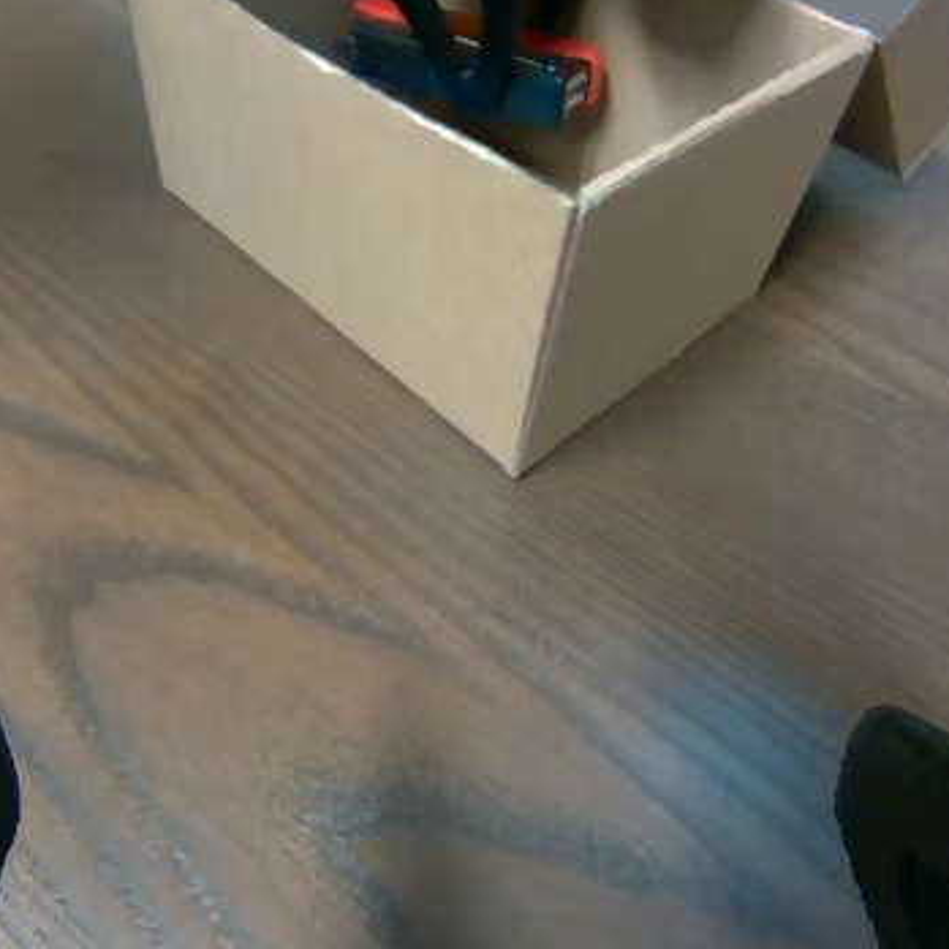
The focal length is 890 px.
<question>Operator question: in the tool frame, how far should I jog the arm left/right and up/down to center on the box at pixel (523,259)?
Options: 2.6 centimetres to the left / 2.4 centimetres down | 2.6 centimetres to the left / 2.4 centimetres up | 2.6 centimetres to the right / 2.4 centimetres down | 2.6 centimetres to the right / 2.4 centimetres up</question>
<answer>2.6 centimetres to the right / 2.4 centimetres up</answer>
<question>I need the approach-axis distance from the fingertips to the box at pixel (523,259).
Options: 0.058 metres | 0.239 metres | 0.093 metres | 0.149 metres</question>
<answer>0.149 metres</answer>
